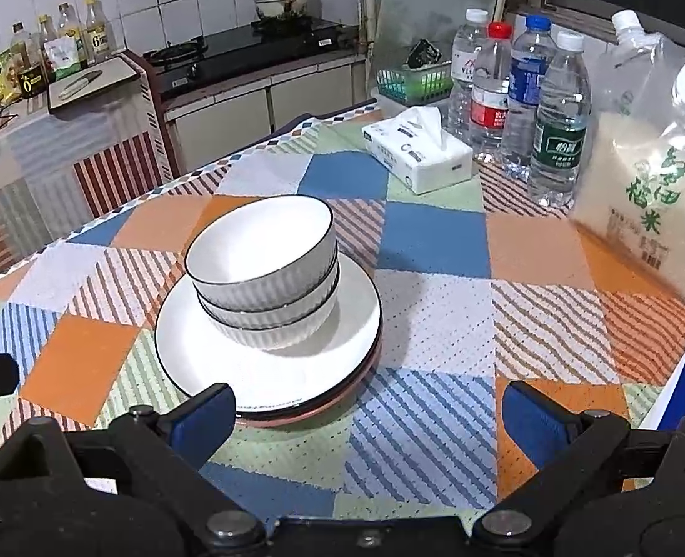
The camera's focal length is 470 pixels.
Is the distance from the camera to the tissue box at (416, 157) smaller than the distance from the camera to the spot at (317, 351)?
Answer: No
depth from camera for the spot at (25, 375)
(in mm) No need to be exact.
Answer: 426 millimetres
For this image, is the spot at (321, 165) less than 400 millimetres away from the camera?
Answer: No
I need to know which of the spot at (360, 195) and the spot at (467, 456) is farther from the camera.
Answer: The spot at (360, 195)
